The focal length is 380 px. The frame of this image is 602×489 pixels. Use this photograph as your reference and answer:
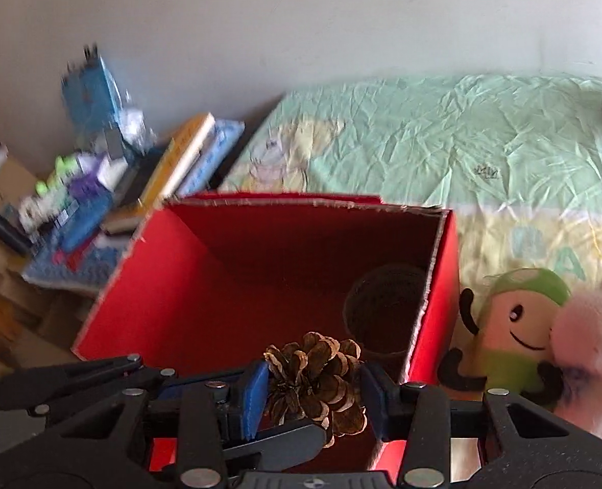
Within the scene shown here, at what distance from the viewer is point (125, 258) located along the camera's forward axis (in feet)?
1.140

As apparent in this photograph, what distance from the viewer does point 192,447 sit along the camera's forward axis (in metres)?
0.061

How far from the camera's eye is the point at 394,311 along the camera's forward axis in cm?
34.3

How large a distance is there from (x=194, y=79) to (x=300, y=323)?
63.8cm

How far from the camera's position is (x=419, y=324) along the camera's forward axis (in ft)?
0.635

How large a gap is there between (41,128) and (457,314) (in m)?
1.469

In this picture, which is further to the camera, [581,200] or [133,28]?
[133,28]

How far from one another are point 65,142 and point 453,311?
136.0 centimetres

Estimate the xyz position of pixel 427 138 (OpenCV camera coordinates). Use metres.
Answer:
(0.167, -0.145, 0.477)

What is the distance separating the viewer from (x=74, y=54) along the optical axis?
2.571 ft

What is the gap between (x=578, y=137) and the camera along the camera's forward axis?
0.376 meters

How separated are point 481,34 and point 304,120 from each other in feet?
1.060

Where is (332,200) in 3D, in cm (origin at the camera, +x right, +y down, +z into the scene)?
(2.3, -3.3, 28.1)

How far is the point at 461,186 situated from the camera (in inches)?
15.96

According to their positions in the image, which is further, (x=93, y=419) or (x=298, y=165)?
(x=298, y=165)

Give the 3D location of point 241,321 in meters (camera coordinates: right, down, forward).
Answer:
(-0.066, 0.084, 0.408)

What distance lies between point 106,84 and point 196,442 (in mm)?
945

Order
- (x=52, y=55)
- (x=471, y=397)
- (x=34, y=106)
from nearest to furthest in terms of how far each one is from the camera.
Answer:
1. (x=471, y=397)
2. (x=52, y=55)
3. (x=34, y=106)

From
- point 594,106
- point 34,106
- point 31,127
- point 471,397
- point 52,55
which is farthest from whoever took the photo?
point 31,127

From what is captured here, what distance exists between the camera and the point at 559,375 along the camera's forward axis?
0.186 m

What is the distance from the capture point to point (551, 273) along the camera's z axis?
236 millimetres

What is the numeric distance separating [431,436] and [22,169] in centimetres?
142.2

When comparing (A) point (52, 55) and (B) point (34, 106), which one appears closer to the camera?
(A) point (52, 55)
